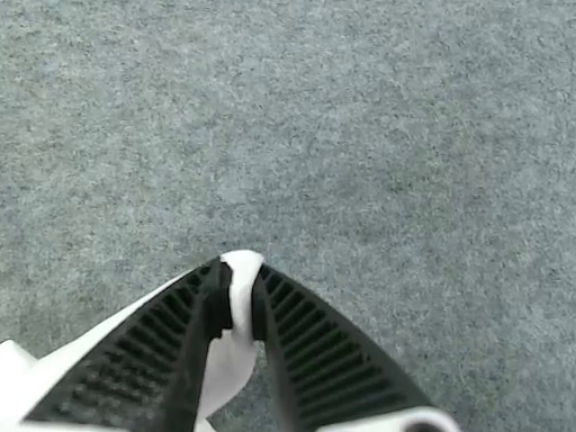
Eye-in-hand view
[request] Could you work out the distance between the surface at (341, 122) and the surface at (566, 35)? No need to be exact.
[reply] 137 mm.
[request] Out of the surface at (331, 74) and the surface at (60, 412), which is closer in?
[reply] The surface at (60, 412).
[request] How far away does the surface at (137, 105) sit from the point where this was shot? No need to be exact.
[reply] 258 mm.
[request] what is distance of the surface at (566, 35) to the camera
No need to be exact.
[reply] 287 mm.
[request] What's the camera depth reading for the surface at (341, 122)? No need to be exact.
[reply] 266 mm.
